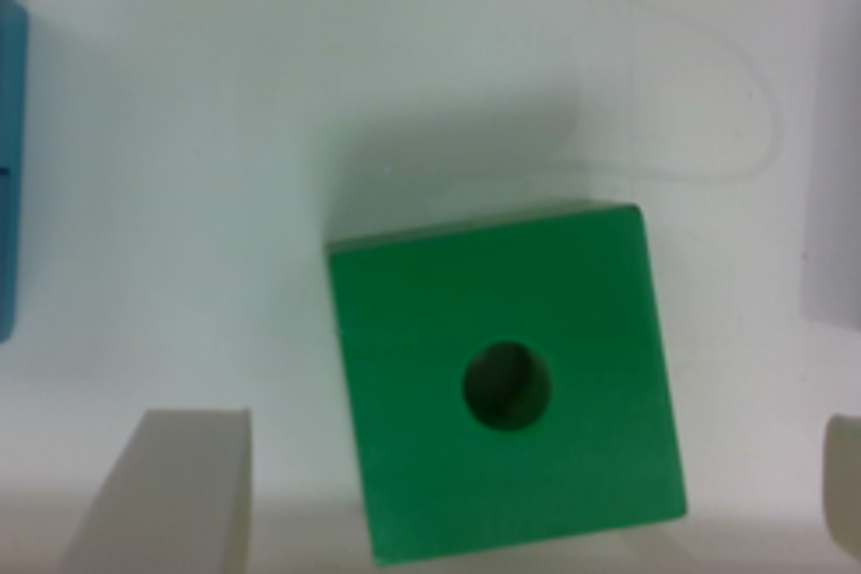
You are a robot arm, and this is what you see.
The distance from the camera to the green block at <512, 414> comes out to 20.9 centimeters.
The green block at <512, 414> has a width of 5.8 centimeters.
